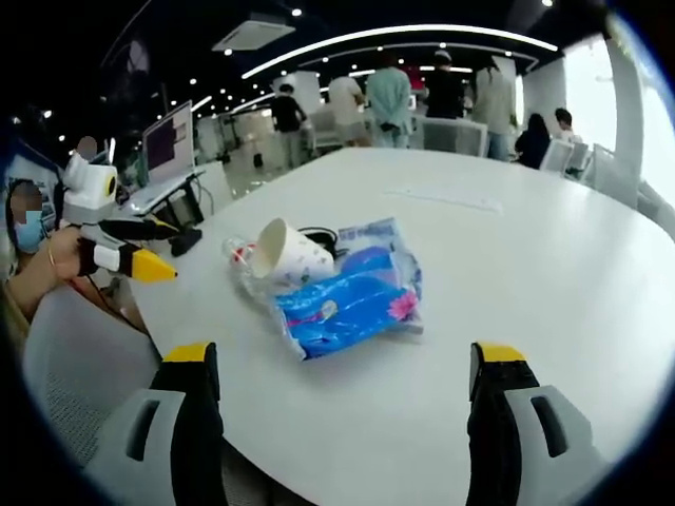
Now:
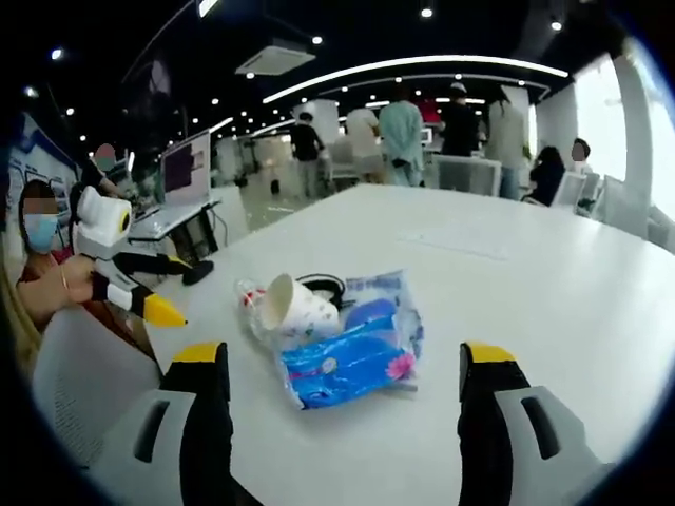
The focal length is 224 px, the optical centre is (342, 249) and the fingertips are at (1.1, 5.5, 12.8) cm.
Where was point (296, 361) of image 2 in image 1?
[294, 304]
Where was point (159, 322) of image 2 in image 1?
[148, 277]
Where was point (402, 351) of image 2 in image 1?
[403, 290]
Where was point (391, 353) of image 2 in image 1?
[392, 293]
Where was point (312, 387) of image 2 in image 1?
[313, 333]
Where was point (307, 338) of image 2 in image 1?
[303, 284]
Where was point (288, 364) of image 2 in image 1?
[285, 308]
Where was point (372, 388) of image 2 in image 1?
[376, 331]
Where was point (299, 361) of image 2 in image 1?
[296, 304]
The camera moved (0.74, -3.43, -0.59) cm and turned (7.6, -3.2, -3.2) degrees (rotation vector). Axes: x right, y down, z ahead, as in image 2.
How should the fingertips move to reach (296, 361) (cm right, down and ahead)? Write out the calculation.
In image 1: (294, 304)
Lens distortion: too large to triangulate
Depth by eye ~ 19.0 cm
Right of the camera ~ -4.3 cm
Down from the camera ~ 10.6 cm
From the fingertips = (right, down, depth) - fingertips = (-4.3, 10.6, 19.0) - (1.1, 5.5, 12.8) = (-5.4, 5.1, 6.2) cm
Is that point where the fingertips would close? no
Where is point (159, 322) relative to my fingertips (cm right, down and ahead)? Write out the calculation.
In image 1: (148, 277)
Lens distortion: too large to triangulate
Depth by eye ~ 15.1 cm
Right of the camera ~ -17.3 cm
Down from the camera ~ 6.9 cm
From the fingertips = (right, down, depth) - fingertips = (-17.3, 6.9, 15.1) - (1.1, 5.5, 12.8) = (-18.4, 1.4, 2.3) cm
Is that point where the fingertips would close? no
